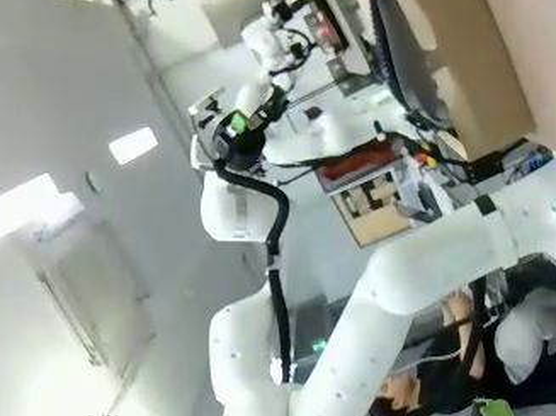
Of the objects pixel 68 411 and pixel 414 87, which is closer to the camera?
pixel 414 87

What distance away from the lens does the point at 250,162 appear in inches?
43.53

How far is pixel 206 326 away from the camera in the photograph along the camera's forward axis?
15.394ft

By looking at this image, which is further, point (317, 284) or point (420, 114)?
point (317, 284)

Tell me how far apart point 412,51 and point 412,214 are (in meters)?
2.841

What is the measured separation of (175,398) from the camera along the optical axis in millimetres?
3686

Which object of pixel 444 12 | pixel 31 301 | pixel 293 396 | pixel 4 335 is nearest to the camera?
pixel 444 12

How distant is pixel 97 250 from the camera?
365.4 cm

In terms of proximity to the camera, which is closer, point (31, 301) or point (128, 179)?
point (31, 301)

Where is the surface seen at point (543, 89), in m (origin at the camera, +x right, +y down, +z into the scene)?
(0.255, -0.118, 0.555)

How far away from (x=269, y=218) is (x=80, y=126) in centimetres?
341.0

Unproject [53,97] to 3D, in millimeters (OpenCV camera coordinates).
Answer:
(-1519, -775, 3999)

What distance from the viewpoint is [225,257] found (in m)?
5.974

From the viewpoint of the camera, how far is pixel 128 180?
461.2 cm

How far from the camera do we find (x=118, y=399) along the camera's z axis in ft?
10.144

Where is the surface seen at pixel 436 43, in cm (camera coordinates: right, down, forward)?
(16.0, -16.8, 60.0)

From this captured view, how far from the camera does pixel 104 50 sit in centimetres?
543.7

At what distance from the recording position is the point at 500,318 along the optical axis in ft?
8.760

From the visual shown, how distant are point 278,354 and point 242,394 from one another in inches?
4.87

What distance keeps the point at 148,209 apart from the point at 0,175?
178.6 centimetres

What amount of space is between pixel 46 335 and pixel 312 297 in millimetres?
3399

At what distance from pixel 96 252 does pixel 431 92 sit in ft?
10.497

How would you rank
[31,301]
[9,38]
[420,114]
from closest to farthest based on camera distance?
[420,114]
[31,301]
[9,38]
